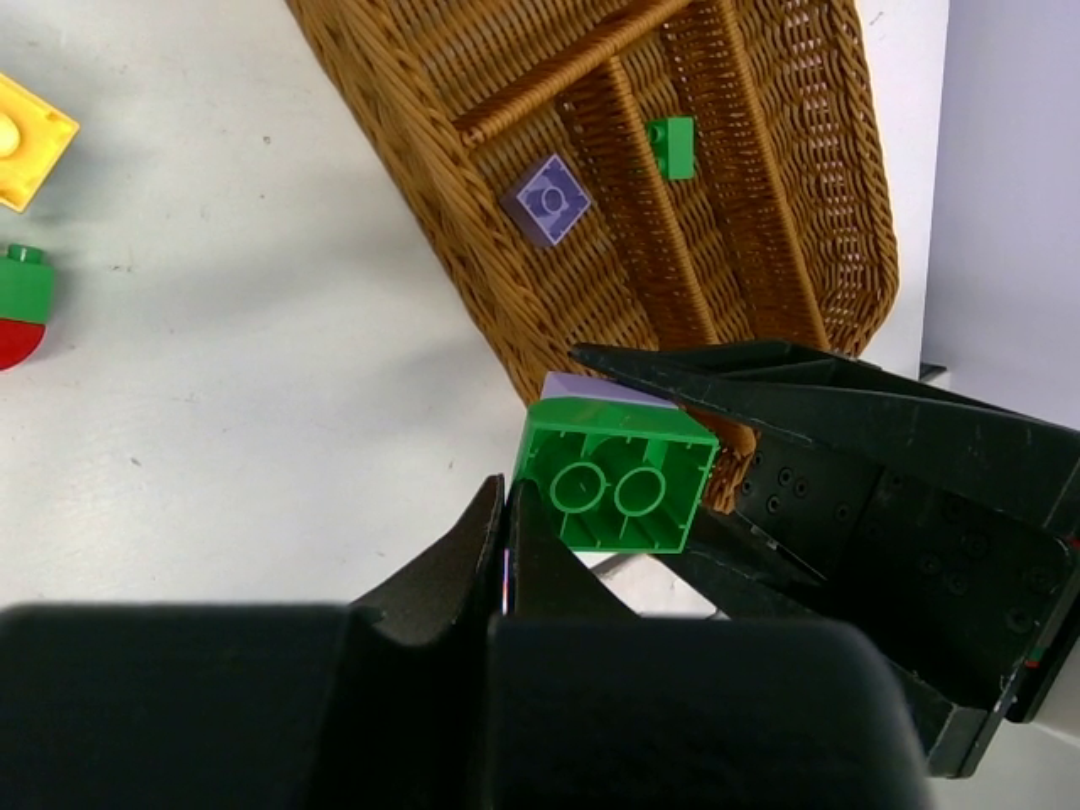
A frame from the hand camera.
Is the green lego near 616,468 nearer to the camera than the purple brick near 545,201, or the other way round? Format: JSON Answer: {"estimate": "green lego"}
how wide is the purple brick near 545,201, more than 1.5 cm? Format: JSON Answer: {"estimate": true}
